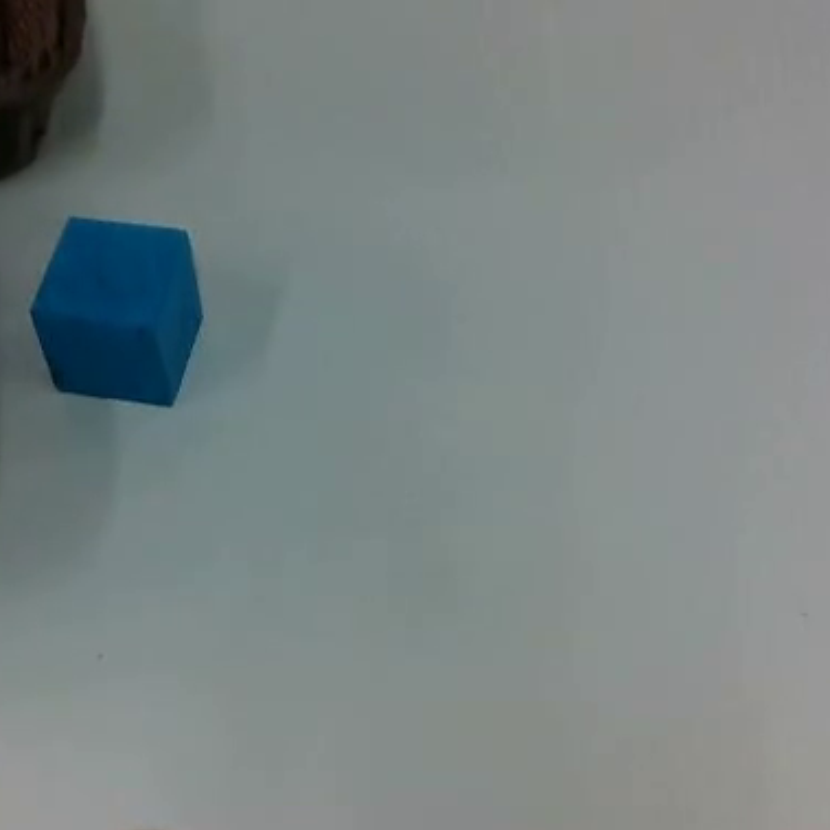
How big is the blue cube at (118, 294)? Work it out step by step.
Actual size: about 6.7 cm
Endpoints: (105, 397), (128, 224)
Size in the image = sqrt((128 - 105)^2 + (397 - 224)^2) = 175 px
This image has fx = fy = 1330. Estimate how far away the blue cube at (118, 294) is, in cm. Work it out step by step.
Distance from the camera = focal length * actual size / size in the image = 1330 * 6.7 / 175 = 50.9 cm
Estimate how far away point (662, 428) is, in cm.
49.7
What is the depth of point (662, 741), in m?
0.433
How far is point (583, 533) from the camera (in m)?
0.477
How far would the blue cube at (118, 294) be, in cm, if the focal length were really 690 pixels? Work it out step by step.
Distance from the camera = focal length * actual size / size in the image = 690 * 6.7 / 175 = 26.4 cm
